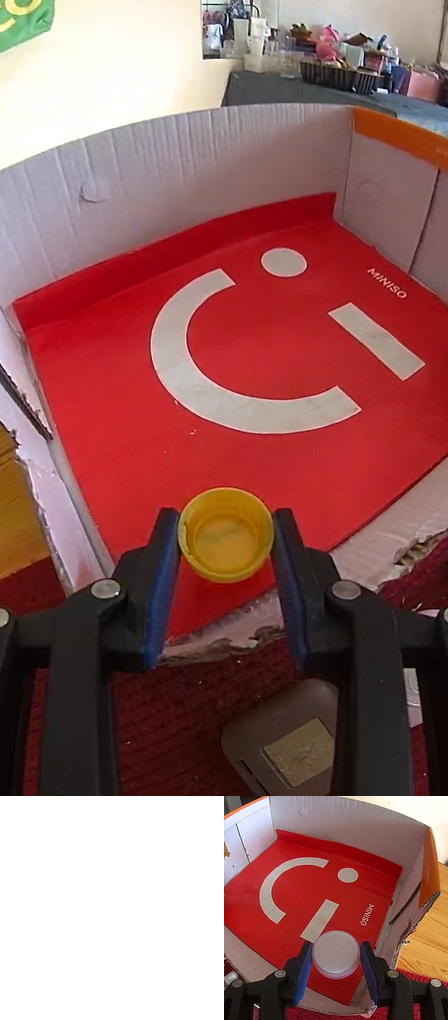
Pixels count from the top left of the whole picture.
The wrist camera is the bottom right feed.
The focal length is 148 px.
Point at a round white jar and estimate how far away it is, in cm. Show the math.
Location: (336, 957)
Endpoints: (312, 954), (360, 954)
Apparent span = 360 - 312 = 48 px
Real span ≈ 3.7 cm
Distance = focal length * real span / apparent span = 148 * 3.7 / 48 = 11.4 cm
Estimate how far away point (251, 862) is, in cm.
22.6
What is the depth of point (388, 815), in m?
0.145
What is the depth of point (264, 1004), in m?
0.052
